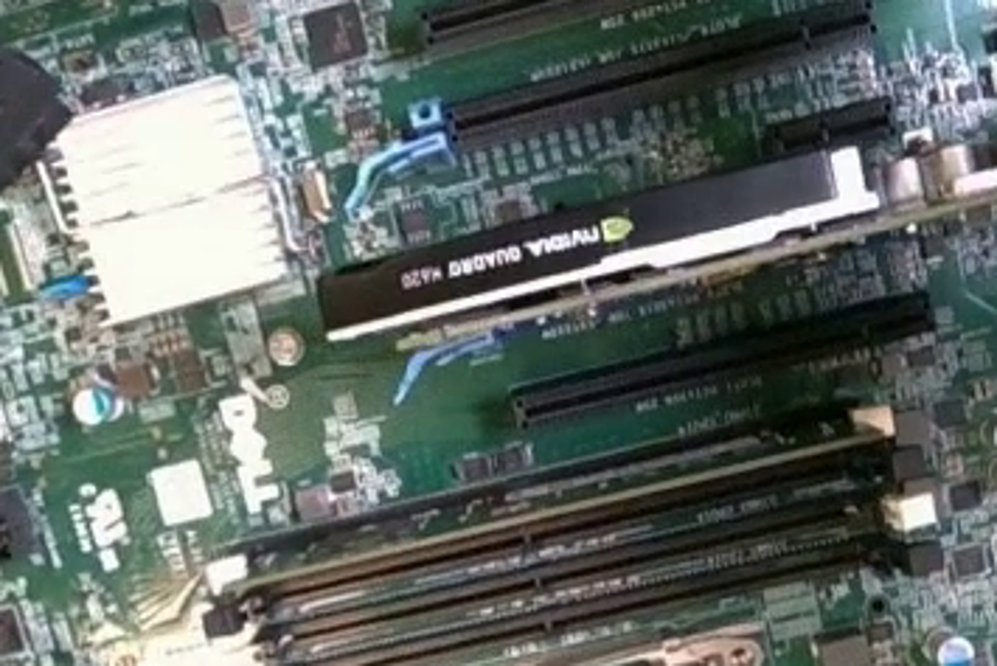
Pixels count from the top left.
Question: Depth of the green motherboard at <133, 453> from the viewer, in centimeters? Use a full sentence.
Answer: The camera sees the green motherboard at <133, 453> at a depth of 25.6 cm.

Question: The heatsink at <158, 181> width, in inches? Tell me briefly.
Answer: Edge to edge, the heatsink at <158, 181> spans 1.8 in.

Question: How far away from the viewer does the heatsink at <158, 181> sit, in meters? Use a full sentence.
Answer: The heatsink at <158, 181> lies at roughly 0.237 m from the camera.

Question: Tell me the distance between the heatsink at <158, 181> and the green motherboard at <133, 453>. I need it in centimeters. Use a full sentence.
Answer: In the real scene, the heatsink at <158, 181> and the green motherboard at <133, 453> are separated by 6.2 cm, point to point.

